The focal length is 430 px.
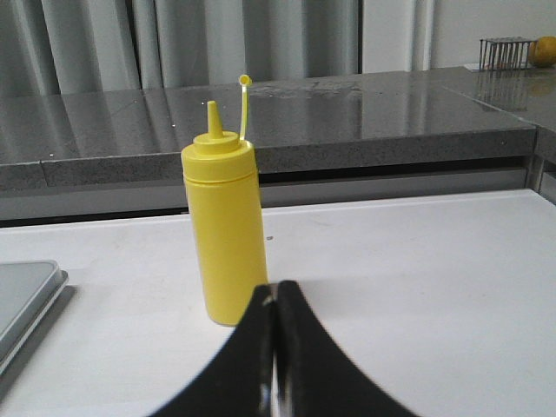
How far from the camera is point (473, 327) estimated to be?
371 millimetres

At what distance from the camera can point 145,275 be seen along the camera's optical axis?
1.585 ft

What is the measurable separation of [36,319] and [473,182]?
0.565 m

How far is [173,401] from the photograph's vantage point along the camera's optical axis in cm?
6.4

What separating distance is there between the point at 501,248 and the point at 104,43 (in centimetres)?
100.9

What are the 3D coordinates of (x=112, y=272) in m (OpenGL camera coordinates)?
(-0.187, -0.085, -0.496)

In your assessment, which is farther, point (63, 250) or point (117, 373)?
point (63, 250)

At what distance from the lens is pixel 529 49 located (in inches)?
39.00

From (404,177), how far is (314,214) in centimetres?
14.2

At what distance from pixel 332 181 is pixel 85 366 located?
0.391m

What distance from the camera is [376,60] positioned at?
3.612ft

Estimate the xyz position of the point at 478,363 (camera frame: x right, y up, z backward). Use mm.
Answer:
(158, -128, -335)

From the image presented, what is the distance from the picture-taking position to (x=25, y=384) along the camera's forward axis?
1.140 feet

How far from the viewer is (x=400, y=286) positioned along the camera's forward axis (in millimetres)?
432

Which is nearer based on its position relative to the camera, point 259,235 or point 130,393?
point 130,393

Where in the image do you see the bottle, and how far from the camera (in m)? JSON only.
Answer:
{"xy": [224, 226], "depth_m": 0.353}

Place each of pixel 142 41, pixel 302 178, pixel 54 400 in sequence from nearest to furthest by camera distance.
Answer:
pixel 54 400, pixel 302 178, pixel 142 41

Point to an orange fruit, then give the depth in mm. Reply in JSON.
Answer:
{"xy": [543, 51], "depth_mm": 978}

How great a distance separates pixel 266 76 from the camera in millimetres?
1169
